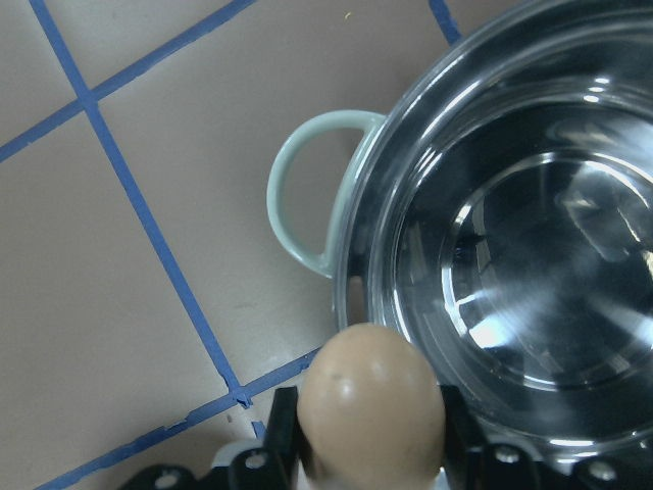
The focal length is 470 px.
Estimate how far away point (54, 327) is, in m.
0.348
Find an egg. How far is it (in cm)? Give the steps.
Pixel: (370, 405)
Edge pixels: (298, 406), (443, 406)
Size in pixels = 443 - 298 = 145 px
Real size ≈ 4.0 cm
Depth = focal length · real size / size in pixels = 470 · 4.0 / 145 = 13.0 cm
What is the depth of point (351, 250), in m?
0.193
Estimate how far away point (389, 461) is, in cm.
11.9
